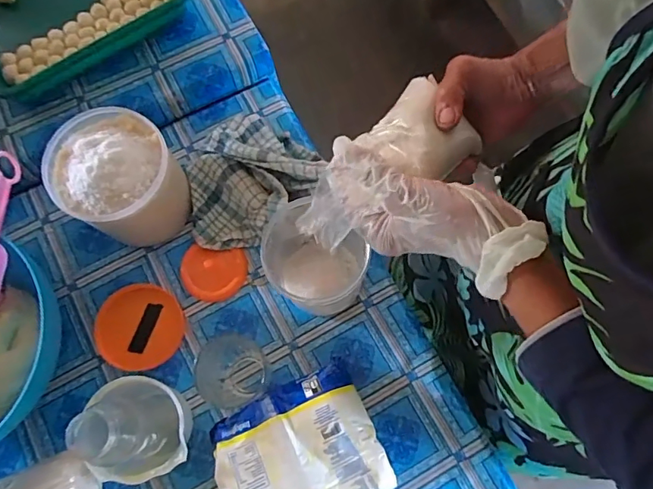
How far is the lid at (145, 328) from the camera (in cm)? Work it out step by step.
Edges: (93, 328), (187, 328)
Real span ≈ 11.0 cm
Span in pixels = 187 − 93 = 94 px
Focal length ≈ 470 px
Distance from the camera = focal length × real span ÷ span in pixels = 470 × 11.0 ÷ 94 = 55.0 cm
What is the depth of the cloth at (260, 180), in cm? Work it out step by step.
Edges: (294, 140), (195, 240)
Real span ≈ 16.9 cm
Span in pixels = √((294 − 195)² + (240 − 140)²) = 141 px
Distance from the camera = focal length × real span ÷ span in pixels = 470 × 16.9 ÷ 141 = 56.3 cm
